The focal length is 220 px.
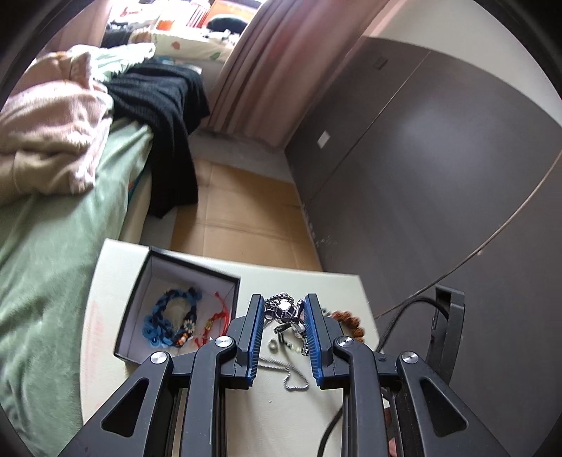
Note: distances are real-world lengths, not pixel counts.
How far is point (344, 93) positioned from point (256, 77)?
0.545 m

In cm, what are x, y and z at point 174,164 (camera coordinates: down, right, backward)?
(-25.6, -34.7, -60.0)

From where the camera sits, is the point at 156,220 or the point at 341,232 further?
the point at 341,232

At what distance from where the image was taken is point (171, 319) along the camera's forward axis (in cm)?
20.2

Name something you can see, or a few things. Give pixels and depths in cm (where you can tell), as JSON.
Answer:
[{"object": "black box", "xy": [197, 267], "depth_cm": 21.1}, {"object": "silver pendant", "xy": [285, 309]}]

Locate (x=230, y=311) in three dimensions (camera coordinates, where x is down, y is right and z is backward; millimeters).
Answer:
(68, -53, -209)

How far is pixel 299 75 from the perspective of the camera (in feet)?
3.508

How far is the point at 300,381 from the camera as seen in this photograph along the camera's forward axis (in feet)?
0.773

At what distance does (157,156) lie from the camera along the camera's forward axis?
0.500 metres

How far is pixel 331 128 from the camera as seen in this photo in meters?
1.119

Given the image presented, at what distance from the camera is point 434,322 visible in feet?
0.450

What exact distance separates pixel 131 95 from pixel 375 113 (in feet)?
3.219

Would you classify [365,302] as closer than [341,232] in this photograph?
Yes

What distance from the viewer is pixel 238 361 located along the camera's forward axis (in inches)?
2.78

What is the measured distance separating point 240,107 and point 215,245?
96.1cm

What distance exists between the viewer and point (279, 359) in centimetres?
24.4

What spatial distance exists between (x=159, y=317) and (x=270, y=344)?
137 millimetres

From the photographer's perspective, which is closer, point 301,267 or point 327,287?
point 327,287
